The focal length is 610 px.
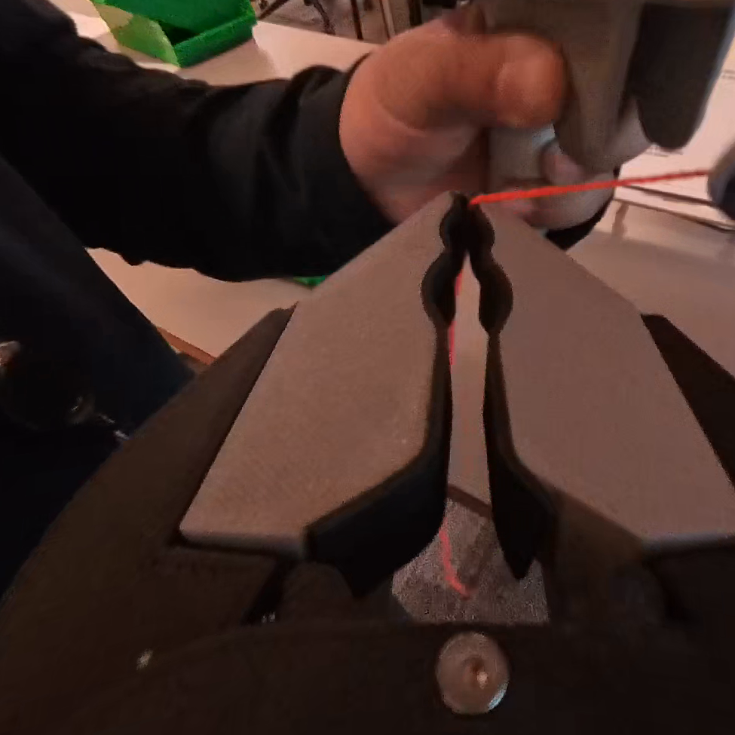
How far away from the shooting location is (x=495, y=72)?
131mm

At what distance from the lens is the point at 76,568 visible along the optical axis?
7.2 cm

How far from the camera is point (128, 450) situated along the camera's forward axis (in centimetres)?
8.2

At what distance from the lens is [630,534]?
0.065 meters

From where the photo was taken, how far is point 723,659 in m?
0.052

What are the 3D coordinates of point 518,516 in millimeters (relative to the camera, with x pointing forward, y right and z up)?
(76, 19, -17)

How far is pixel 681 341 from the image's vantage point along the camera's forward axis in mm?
84

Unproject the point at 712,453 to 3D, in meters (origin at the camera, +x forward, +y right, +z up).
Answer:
(0.070, 0.042, -0.010)

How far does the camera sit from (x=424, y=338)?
0.091 m

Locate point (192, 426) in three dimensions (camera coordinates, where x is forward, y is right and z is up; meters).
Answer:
(0.084, -0.020, -0.006)

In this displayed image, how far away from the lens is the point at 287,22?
3.278m

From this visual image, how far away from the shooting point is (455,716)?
0.174 feet
